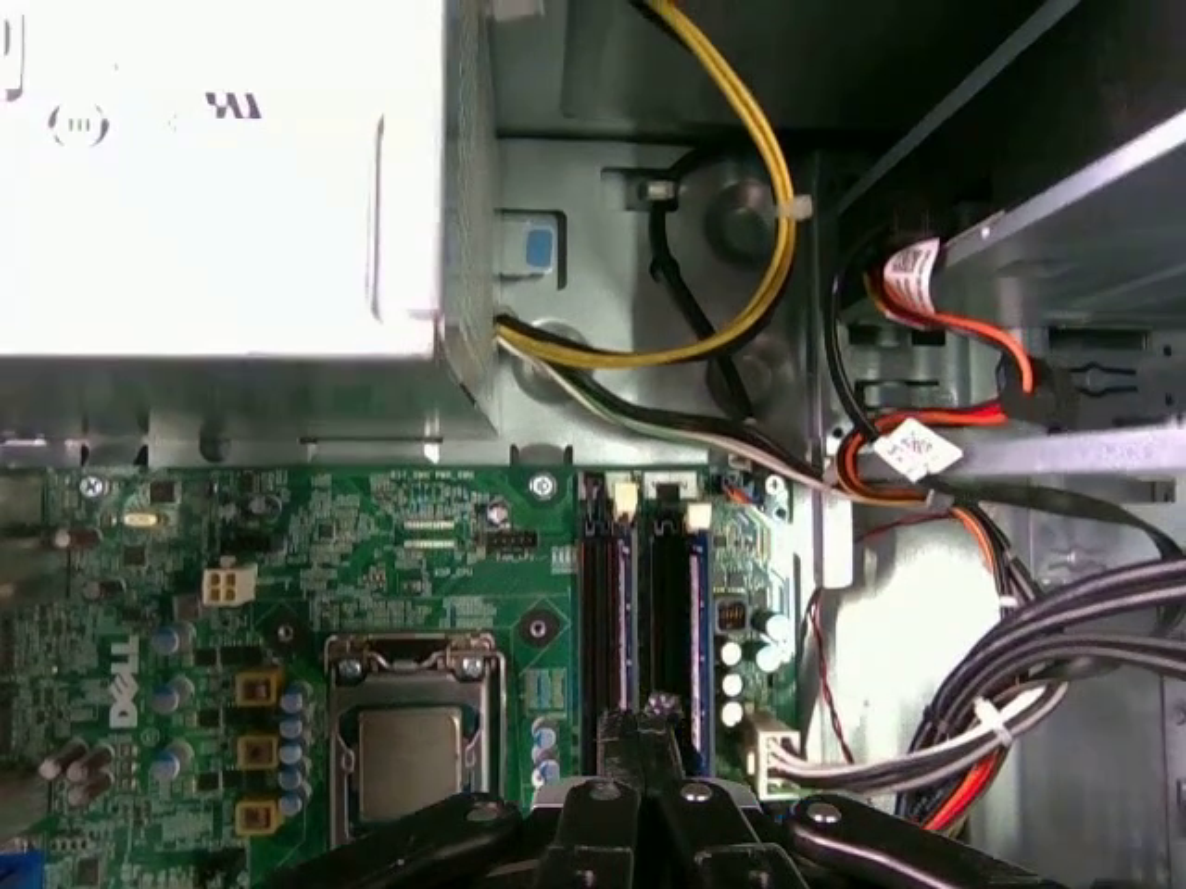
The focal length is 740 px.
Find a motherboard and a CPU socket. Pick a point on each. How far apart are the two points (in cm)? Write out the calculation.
Motherboard: at (262, 662), depth: about 21.8 cm
CPU socket: at (417, 699), depth: about 21.7 cm
Difference in the image plane: about 4.8 cm
Depth difference = 21.8 - 21.7 = 0.1 cm
Distance = sqrt(difference in the image plane^2 + depth difference^2) = sqrt(4.8^2 + 0.1^2) = 4.8 cm
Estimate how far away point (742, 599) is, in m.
0.23
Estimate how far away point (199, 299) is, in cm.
8.4
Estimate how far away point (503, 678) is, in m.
0.22
